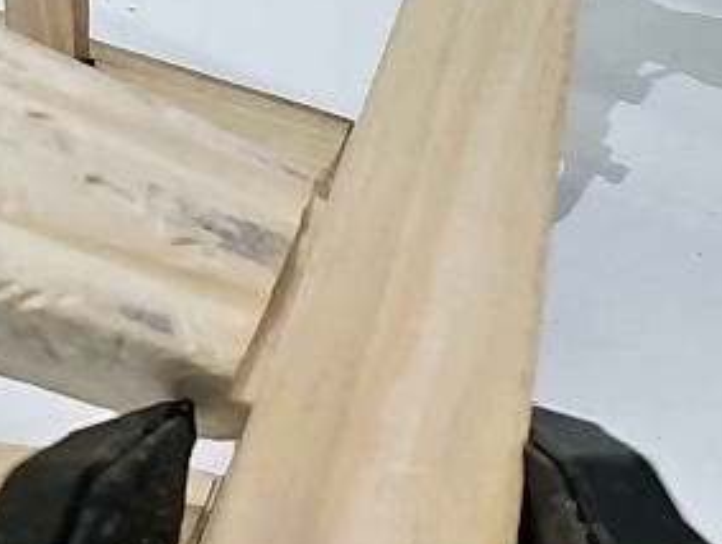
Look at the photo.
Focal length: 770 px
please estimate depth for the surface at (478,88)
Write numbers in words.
Twelve centimetres.
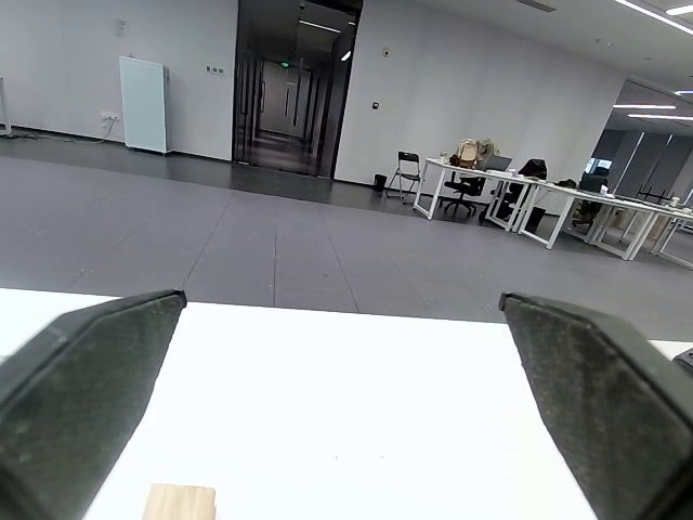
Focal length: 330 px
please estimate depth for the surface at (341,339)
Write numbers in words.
Thirty-eight centimetres.
